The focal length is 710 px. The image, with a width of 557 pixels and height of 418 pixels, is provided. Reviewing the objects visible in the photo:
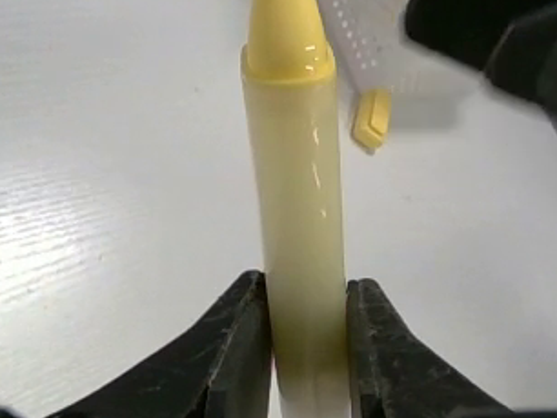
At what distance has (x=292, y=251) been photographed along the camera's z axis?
11.9 cm

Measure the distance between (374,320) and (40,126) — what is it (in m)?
0.28

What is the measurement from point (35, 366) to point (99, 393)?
0.778 ft

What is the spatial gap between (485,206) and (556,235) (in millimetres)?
100

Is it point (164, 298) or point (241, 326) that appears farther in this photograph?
point (164, 298)

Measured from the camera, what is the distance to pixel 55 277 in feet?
1.07

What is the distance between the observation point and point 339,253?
0.403 feet

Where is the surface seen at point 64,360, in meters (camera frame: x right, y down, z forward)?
(-0.091, 0.065, 0.312)

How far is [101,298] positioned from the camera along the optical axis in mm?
334

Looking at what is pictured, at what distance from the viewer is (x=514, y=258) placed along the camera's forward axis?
56.4 cm

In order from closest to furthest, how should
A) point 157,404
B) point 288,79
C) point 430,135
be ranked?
point 157,404 < point 288,79 < point 430,135

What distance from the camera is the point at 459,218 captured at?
1.779 feet

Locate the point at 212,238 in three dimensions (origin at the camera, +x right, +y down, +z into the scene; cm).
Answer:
(-3.5, 1.6, 38.8)

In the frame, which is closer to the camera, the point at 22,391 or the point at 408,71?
the point at 22,391

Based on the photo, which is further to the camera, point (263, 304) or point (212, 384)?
point (263, 304)

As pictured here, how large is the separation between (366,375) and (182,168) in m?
0.32

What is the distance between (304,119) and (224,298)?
0.122 ft

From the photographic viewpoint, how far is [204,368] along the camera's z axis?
95 millimetres

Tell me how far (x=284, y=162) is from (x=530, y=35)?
2.06 inches

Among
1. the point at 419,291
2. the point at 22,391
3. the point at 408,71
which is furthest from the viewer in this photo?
the point at 408,71

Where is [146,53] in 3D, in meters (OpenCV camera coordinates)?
(-0.075, -0.090, 0.418)

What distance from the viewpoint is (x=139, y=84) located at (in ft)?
1.33

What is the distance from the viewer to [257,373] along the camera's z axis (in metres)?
0.09
